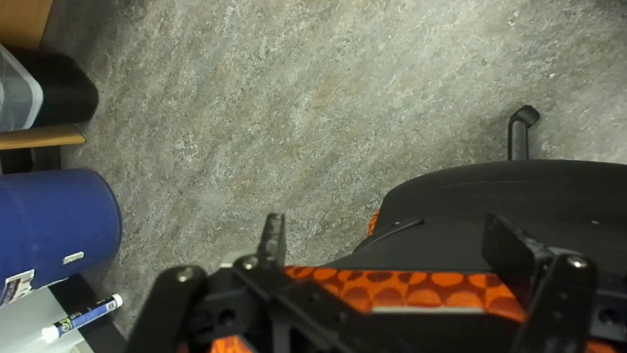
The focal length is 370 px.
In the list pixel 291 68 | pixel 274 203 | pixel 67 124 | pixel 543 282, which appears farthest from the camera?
pixel 67 124

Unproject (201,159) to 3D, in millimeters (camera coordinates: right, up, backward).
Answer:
(-423, 65, -1400)

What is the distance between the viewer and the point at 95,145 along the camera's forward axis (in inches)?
66.00

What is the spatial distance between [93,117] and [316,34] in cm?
113.5

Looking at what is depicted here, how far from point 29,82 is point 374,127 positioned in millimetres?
1314

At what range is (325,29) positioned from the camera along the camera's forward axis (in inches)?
43.68

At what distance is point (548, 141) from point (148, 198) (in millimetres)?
1439

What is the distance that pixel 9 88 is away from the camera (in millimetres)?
1344

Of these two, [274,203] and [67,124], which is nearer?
[274,203]

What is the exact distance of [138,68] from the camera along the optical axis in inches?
58.60

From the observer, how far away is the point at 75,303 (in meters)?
1.708

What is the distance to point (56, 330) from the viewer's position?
1500 millimetres

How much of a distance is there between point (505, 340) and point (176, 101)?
148.4 cm

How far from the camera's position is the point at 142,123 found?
151.9 centimetres

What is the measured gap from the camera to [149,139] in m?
1.516

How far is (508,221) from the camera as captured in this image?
5.73 inches

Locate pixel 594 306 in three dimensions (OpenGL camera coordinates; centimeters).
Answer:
(7.1, -3.3, -9.3)

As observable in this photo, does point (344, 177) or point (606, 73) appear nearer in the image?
point (606, 73)

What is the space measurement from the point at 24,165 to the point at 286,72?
5.057 feet

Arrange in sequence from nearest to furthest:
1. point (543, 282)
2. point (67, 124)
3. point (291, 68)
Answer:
point (543, 282) < point (291, 68) < point (67, 124)

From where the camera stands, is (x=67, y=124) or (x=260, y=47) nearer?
(x=260, y=47)

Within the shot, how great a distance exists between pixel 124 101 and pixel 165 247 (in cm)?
63.4

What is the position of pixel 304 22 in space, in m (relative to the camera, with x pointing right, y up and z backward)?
(-0.029, 0.473, -1.139)
